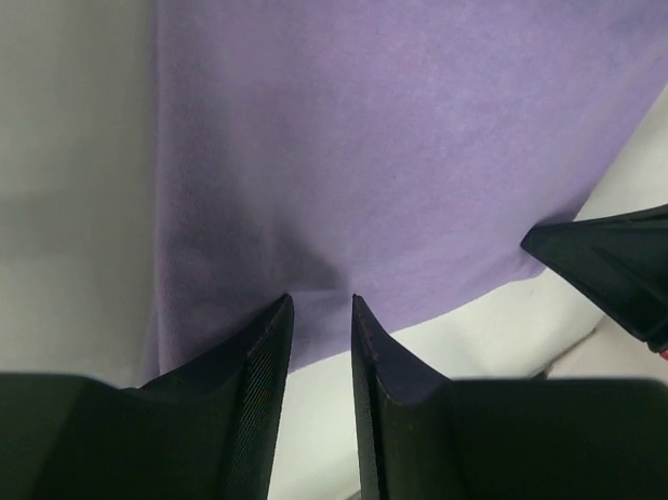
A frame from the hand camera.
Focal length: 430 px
farther from camera (the surface at (45,320) vs the surface at (135,21)) ... The surface at (45,320)
distance camera to the surface at (436,49) ... 13 cm
measured depth of the surface at (396,297) ... 20 cm
the surface at (644,318) compared to the surface at (186,34), nearer ... The surface at (186,34)
depth to the surface at (169,284) ... 11 cm
range the surface at (186,34) to the surface at (135,21) ... 1 cm
Euclidean the surface at (396,297)–the surface at (436,49) ... 11 cm
measured distance the surface at (644,318) to the surface at (169,284) ... 24 cm
